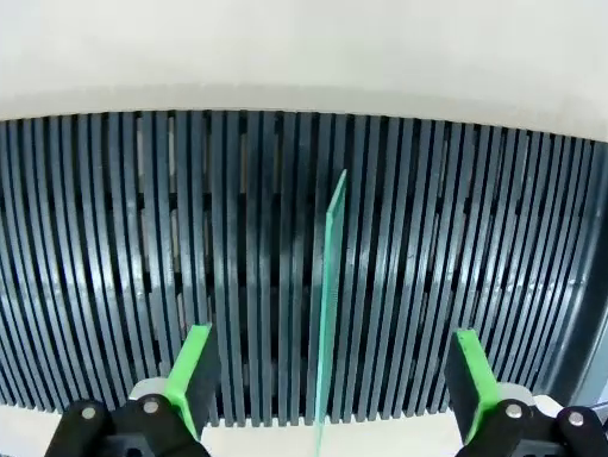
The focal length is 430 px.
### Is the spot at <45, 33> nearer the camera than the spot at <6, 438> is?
Yes.

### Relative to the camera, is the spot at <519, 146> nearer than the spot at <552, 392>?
Yes.

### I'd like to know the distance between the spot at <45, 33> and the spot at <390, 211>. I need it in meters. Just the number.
0.200

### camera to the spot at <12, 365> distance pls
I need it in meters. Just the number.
0.210

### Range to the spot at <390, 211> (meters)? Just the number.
0.200

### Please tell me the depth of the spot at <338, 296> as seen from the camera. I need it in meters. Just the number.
0.217

